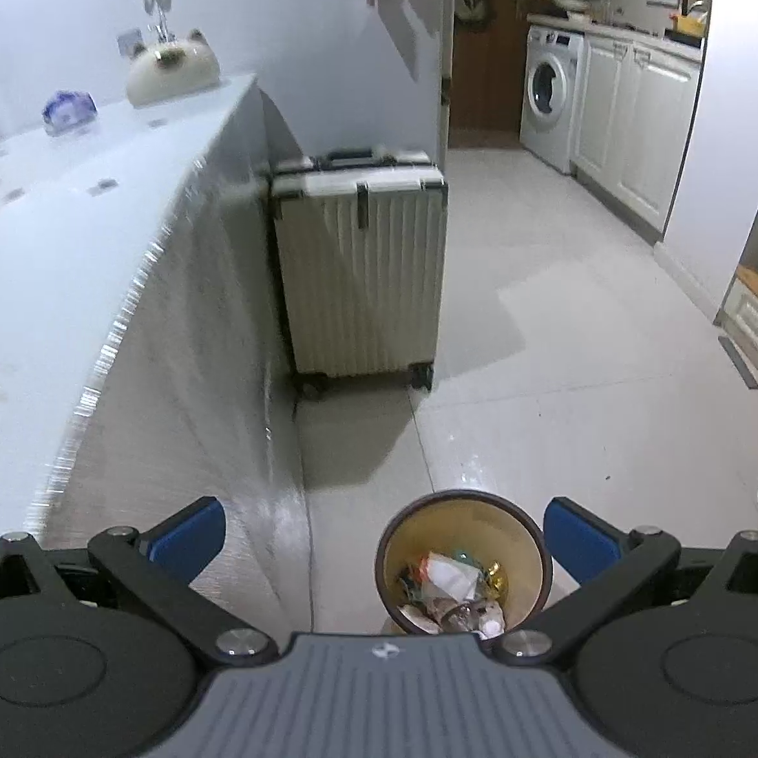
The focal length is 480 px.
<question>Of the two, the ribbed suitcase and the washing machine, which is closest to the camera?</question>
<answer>The ribbed suitcase.</answer>
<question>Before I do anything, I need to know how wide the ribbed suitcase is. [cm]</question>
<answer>33 centimetres.</answer>
